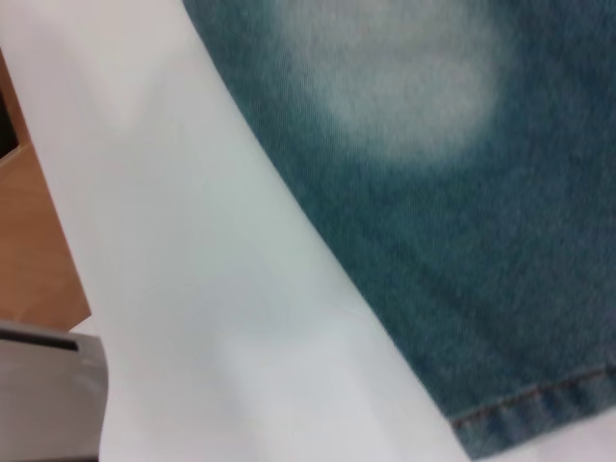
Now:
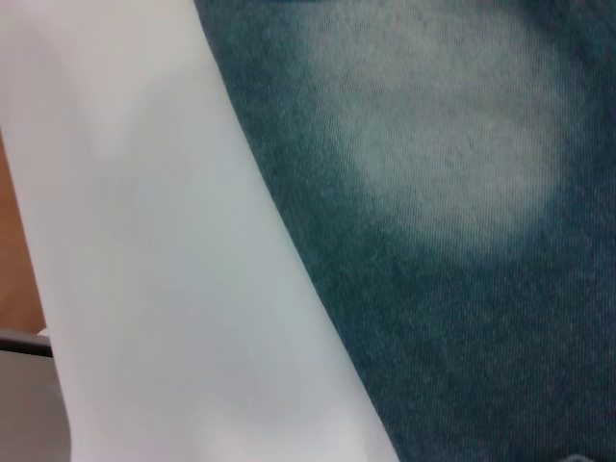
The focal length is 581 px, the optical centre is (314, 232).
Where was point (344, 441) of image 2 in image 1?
[340, 331]
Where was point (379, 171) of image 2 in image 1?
[350, 113]
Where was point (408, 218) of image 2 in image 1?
[377, 147]
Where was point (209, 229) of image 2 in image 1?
[208, 179]
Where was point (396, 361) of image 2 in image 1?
[377, 261]
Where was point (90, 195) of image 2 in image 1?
[101, 165]
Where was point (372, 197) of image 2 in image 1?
[346, 134]
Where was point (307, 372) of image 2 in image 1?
[304, 281]
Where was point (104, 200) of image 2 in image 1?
[113, 168]
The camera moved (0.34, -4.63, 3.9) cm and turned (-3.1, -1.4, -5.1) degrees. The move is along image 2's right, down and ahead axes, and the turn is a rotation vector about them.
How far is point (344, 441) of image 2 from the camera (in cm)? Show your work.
In image 1: (340, 331)
Lens distortion: small
Without the rotation = (340, 331) rotated by (3.1, 1.4, 5.1) degrees = (347, 302)
Shift in y = 302 - 441 = -139 px
Pixels from centre = 302 - 232 = 70 px
Depth = (focal length × move down - pixels from centre × move ahead) / shift = (581 × (-4.63) - 70 × 3.9) / (-139) = (-2690.03 - 273) / (-139) = -2963.03 / (-139) = 21.3 cm
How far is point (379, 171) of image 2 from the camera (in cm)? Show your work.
In image 1: (350, 113)
Lens distortion: small
Without the rotation = (350, 113) rotated by (3.1, 1.4, 5.1) degrees = (377, 84)
Shift in y = 84 - 171 = -87 px
Pixels from centre = 84 - 232 = -148 px
Depth = (focal length × move down - pixels from centre × move ahead) / shift = (581 × (-4.63) - (-148) × 3.9) / (-87) = (-2690.03 - (-577.2)) / (-87) = -2112.83 / (-87) = 24.3 cm
